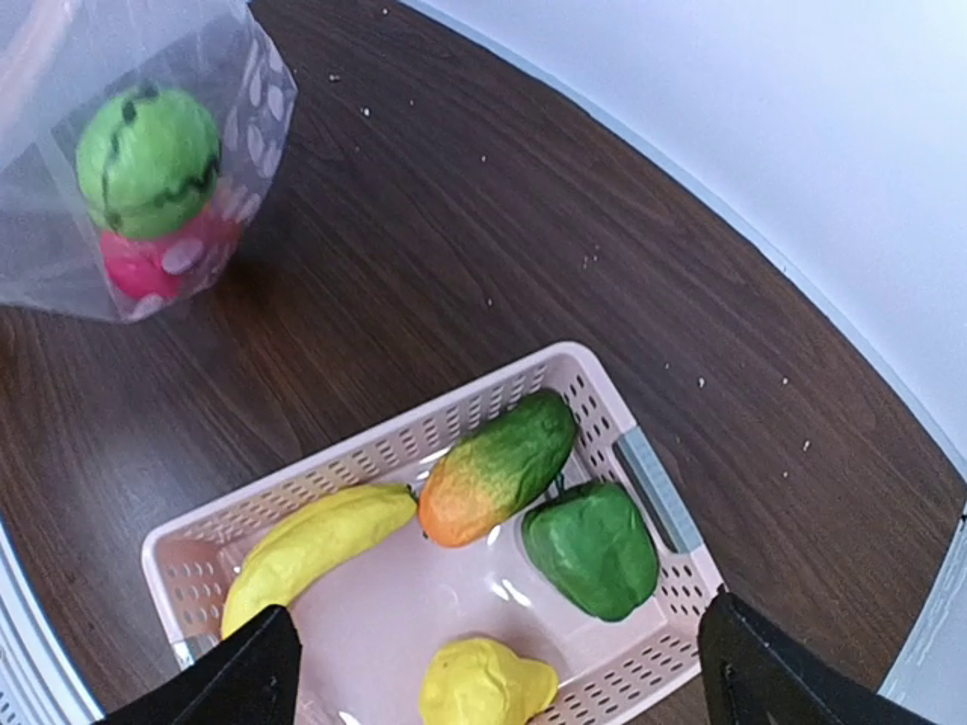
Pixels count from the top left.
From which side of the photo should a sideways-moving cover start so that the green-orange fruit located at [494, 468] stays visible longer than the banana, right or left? left
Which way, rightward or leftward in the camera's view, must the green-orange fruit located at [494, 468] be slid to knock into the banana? leftward
